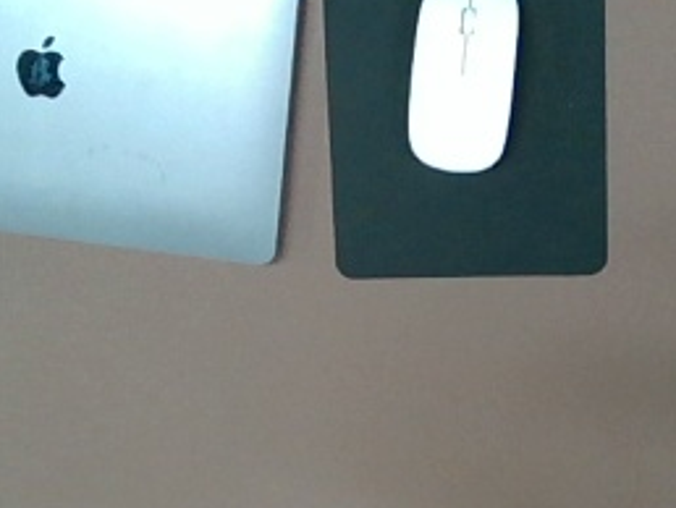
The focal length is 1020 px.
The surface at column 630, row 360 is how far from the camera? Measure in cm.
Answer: 60.6 cm
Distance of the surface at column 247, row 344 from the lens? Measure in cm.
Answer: 64.5 cm
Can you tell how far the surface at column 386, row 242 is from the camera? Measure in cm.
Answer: 61.8 cm
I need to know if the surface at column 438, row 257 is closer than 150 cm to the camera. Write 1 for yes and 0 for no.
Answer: 1
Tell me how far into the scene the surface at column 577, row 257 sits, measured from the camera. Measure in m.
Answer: 0.600 m
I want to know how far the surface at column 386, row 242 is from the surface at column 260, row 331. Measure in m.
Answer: 0.098 m
